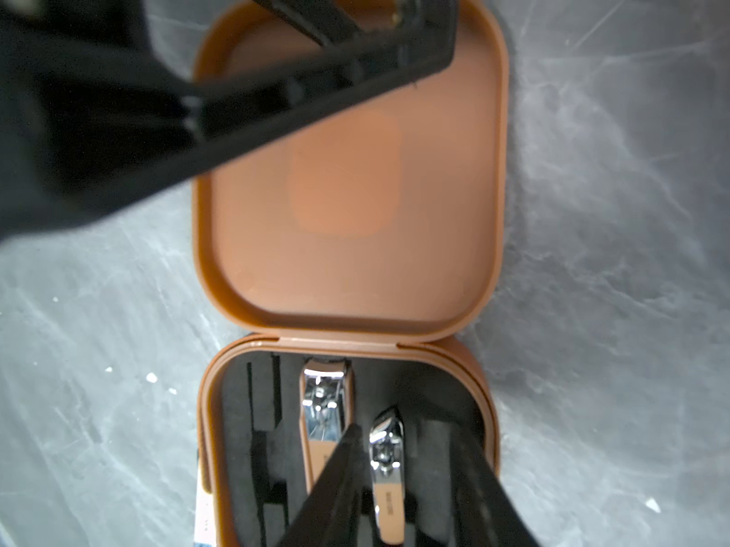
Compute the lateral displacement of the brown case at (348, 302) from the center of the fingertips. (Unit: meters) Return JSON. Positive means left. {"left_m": 0.015}
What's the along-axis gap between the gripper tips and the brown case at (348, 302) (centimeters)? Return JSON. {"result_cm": 2.6}
